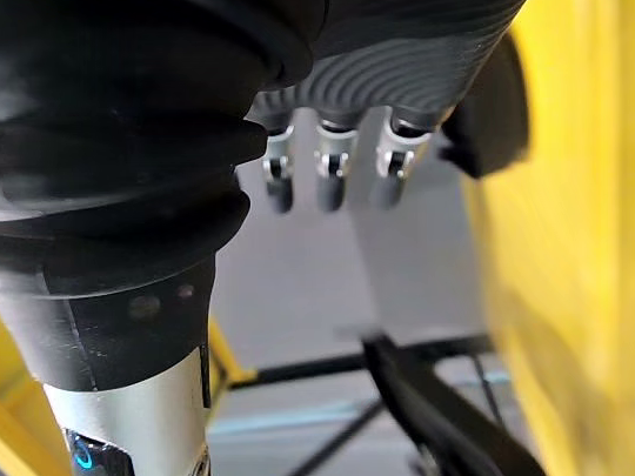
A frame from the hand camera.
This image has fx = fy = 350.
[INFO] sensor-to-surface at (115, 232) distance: 5.8 cm
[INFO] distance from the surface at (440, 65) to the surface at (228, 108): 6.0 cm
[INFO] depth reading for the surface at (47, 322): 6.5 cm
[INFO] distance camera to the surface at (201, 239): 6.6 cm
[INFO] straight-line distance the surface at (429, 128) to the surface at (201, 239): 11.1 cm
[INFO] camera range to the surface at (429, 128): 14.5 cm
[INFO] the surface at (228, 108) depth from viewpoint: 6.4 cm
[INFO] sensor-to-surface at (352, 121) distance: 14.6 cm
